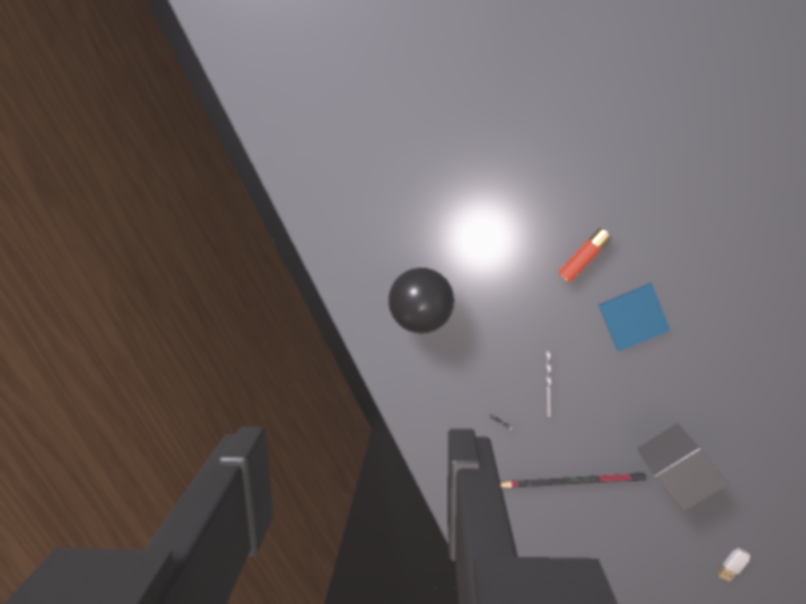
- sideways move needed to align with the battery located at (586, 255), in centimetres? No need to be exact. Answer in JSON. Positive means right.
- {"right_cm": 15}
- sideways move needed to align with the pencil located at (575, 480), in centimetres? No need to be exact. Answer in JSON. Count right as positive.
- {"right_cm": 16}
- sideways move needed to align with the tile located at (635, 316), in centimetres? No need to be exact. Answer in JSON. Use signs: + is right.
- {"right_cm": 20}
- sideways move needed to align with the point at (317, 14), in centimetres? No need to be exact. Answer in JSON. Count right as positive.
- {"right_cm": -7}
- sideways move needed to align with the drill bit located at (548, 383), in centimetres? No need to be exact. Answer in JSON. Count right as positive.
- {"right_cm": 13}
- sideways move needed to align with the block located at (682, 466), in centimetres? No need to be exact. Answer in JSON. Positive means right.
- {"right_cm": 24}
